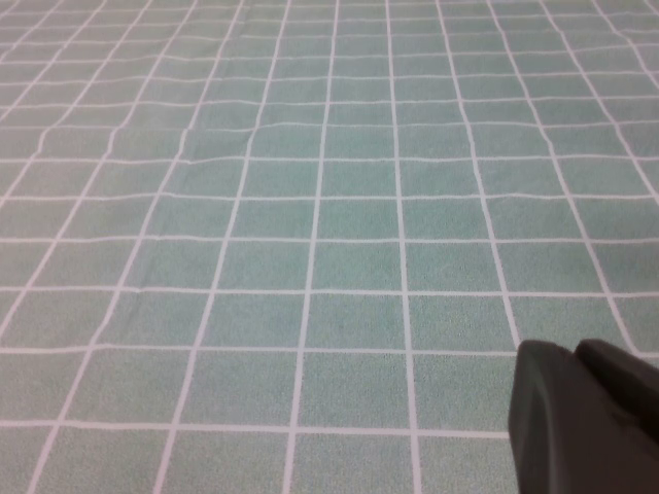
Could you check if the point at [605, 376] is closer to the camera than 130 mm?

Yep

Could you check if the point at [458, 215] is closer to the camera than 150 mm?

Nope

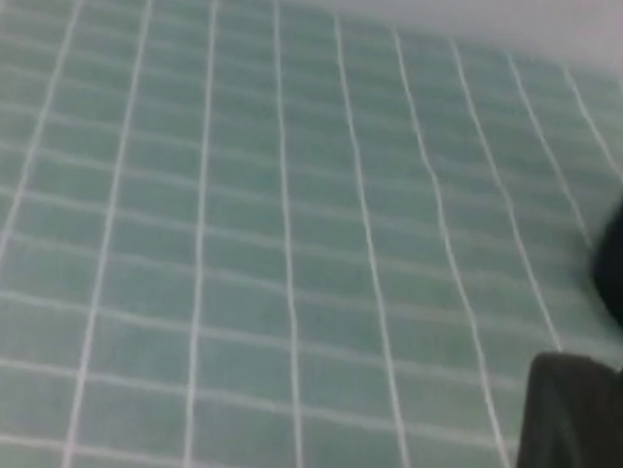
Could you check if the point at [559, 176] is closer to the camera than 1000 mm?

Yep

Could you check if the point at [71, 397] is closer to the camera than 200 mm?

Nope

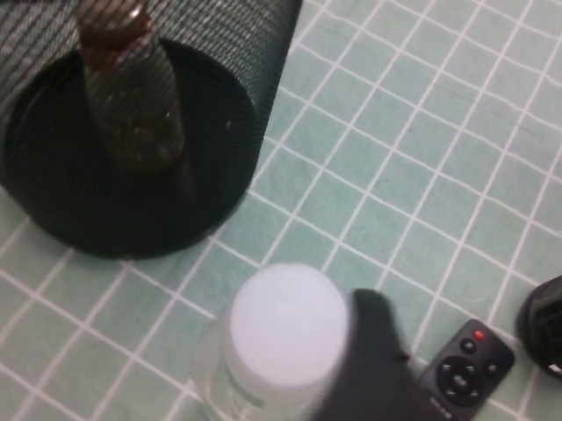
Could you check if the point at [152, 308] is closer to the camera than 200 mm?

Nope

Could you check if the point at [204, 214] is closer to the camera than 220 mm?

Nope

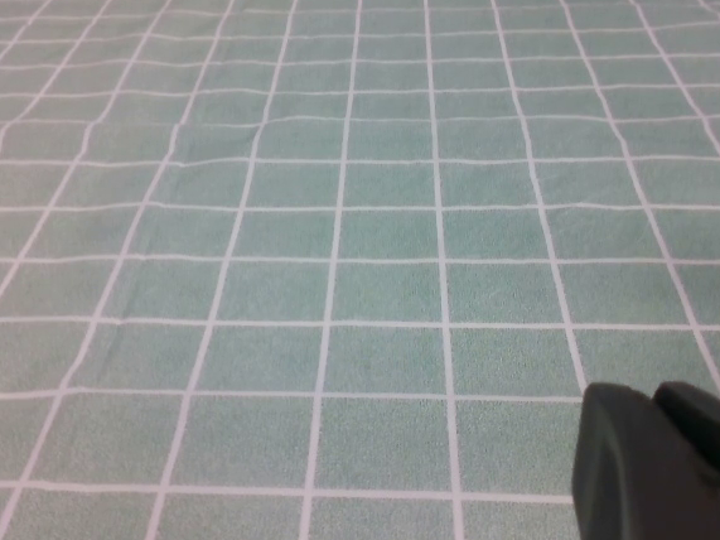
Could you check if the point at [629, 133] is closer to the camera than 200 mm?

Nope

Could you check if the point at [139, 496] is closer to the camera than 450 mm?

Yep

